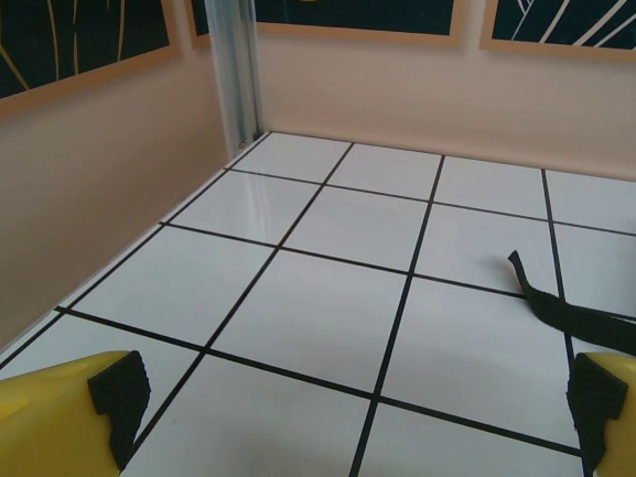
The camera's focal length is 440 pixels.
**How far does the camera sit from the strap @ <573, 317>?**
around 10.4 inches

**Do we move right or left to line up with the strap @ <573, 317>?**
right

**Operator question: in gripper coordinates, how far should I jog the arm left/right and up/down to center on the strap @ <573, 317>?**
5.3 inches right, 4.0 inches down

